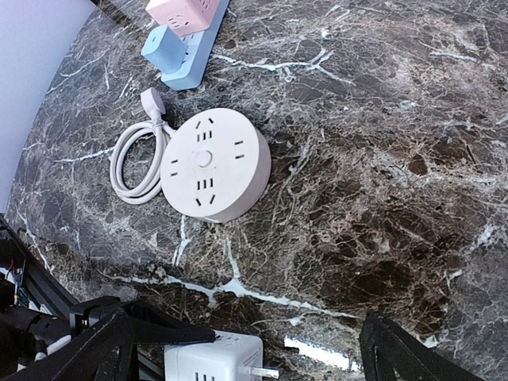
the pink cube at pixel x=187, y=16 approach-axis distance ahead of gripper: 26.1 cm
Euclidean distance to the white socket adapter block at pixel x=216, y=167 from fingertips: 15.0 cm
the pink cube at pixel x=187, y=16 vert. offset from the gripper axis, wrist cam: up by 15.4 cm
hand lateral shift for the pink cube at pixel x=187, y=16: left by 6.9 cm
